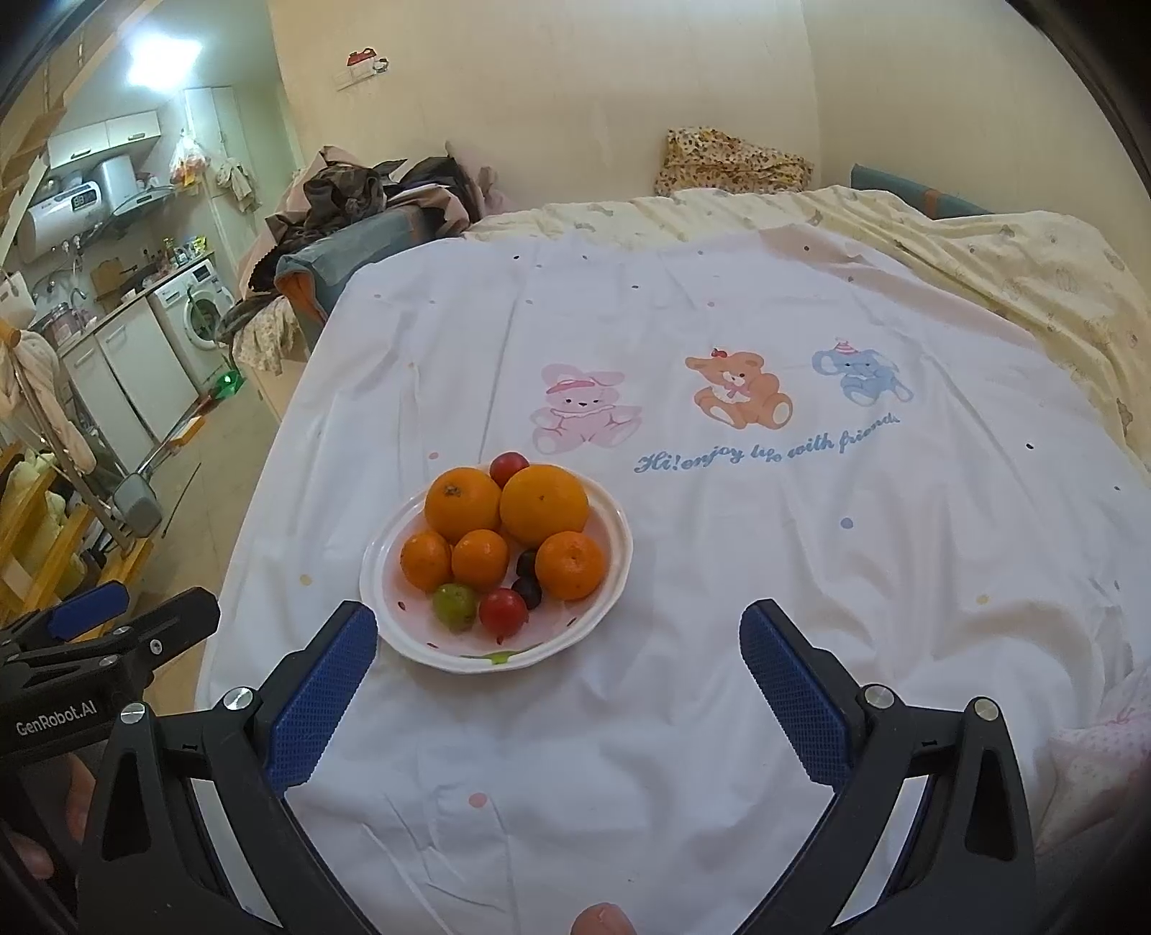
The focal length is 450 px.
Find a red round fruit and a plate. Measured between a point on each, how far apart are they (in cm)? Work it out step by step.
Red round fruit: pixel (501, 608), depth ≈ 27.1 cm
Plate: pixel (557, 624), depth ≈ 27.6 cm
Offset in the image plane ≈ 3.7 cm
Depth offset = 27.6 − 27.1 = 0.5 cm
Straight-line distance = √(offset in the image plane² + depth offset²) = √(3.7² + 0.5²) = 3.7 cm
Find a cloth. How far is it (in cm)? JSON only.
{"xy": [701, 157], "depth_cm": 123.3}
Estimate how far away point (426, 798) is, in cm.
19.2
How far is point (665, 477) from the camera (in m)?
0.356
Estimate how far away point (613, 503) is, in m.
0.332
